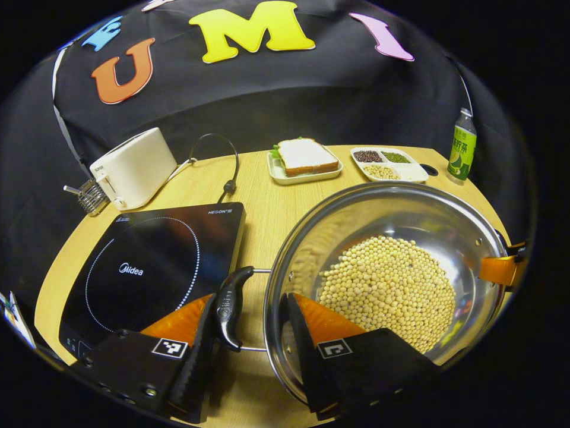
Input: How far from point (347, 168) is the table at (260, 196), in meters?
Output: 0.188 m
Input: How far into the scene is the table at (260, 196), counting from the camera, in meters?
Output: 0.325 m
Input: What depth would a depth sensor at the camera report for point (409, 268), in meters?
Output: 0.181 m
Input: How much distance separates the camera from point (122, 269), in meters?
Output: 0.152 m
Input: Looking at this photo, is point (275, 276) or point (279, 217) farther from where the picture was taken?
Output: point (279, 217)
Input: distance from camera to point (190, 347), in meters?
Output: 0.061 m
Input: Compute the depth of point (347, 168) in camera coordinates. Measure in meters.
Output: 0.363 m
Input: Point (380, 296) — depth, in meters?
Output: 0.159 m
